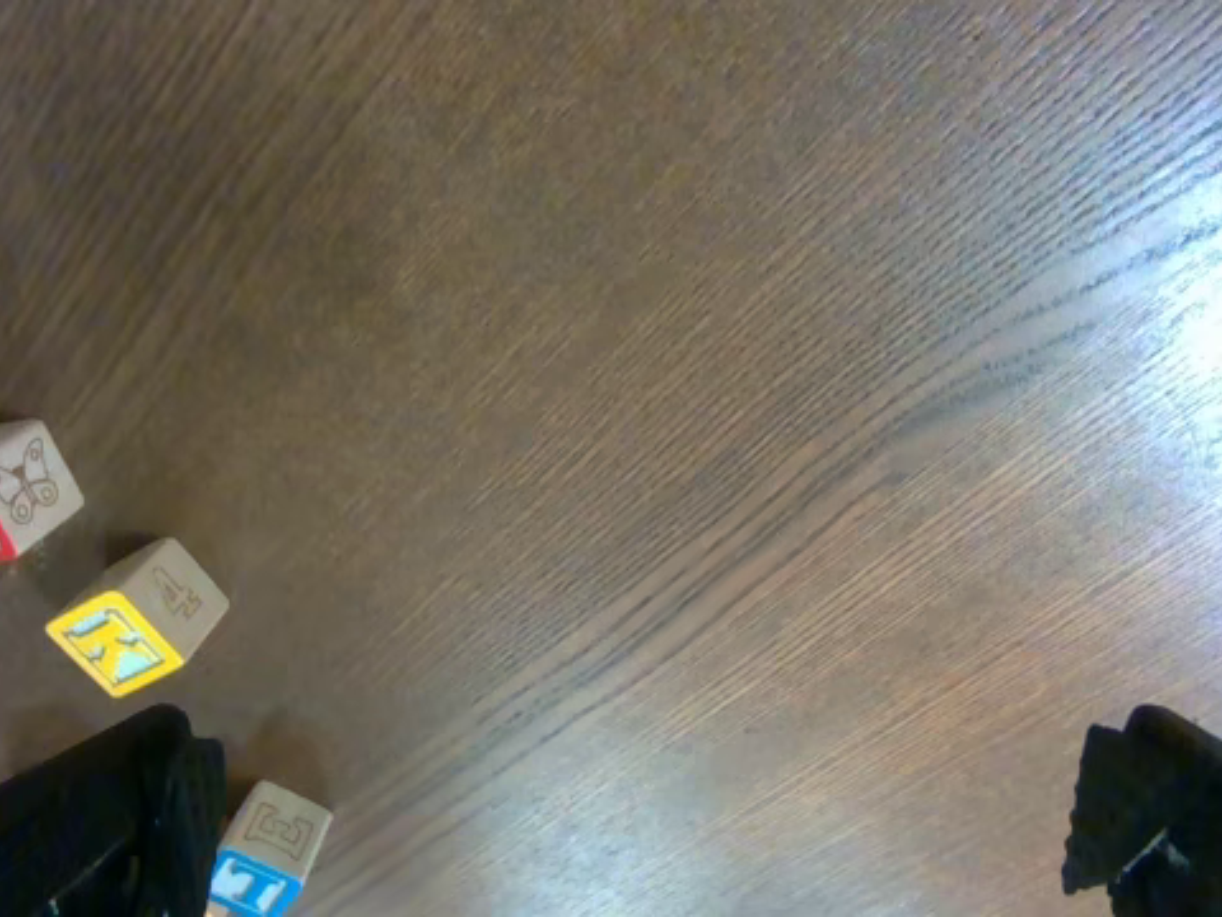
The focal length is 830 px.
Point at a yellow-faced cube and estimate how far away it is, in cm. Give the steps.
Position in the image: (131, 632)
Endpoints: (102, 576), (183, 665)
Span in pixels = sqrt((183 - 102)^2 + (665 - 576)^2) = 120 px
Actual span ≈ 3.4 cm
Distance = focal length * actual span / span in pixels = 830 * 3.4 / 120 = 23.5 cm
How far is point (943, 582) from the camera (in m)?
0.25
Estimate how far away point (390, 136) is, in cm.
20.3
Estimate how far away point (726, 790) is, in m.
0.29
